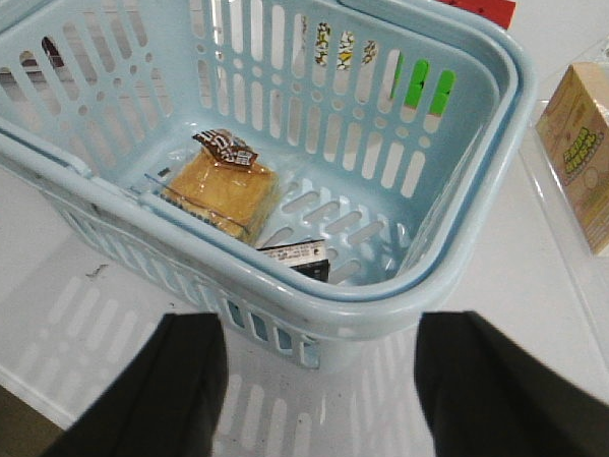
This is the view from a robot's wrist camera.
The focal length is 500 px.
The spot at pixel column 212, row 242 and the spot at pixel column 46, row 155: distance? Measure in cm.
9.8 centimetres
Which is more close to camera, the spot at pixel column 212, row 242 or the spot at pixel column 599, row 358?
the spot at pixel column 212, row 242
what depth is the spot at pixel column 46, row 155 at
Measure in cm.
24.3 centimetres
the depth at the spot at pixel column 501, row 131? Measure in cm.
26.3 centimetres
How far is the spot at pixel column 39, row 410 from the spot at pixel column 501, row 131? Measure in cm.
35.1 centimetres
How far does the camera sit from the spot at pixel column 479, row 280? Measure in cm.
42.4 centimetres
